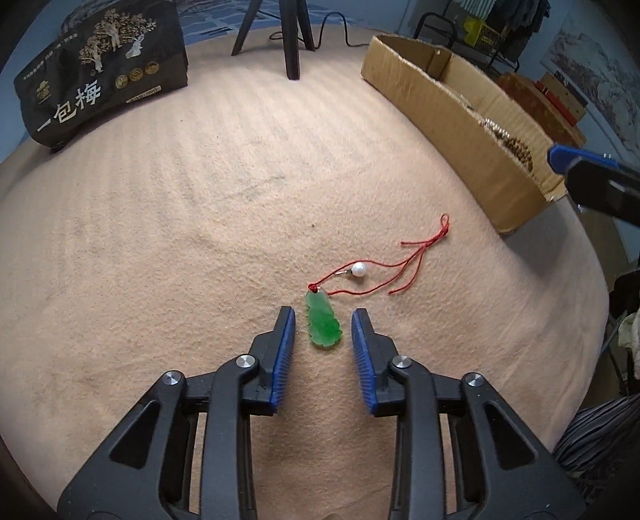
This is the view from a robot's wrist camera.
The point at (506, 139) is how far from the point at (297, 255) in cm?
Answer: 30.0 centimeters
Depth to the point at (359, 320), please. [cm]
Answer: 11.2 centimeters
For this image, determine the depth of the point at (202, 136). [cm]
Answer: 17.6 centimeters
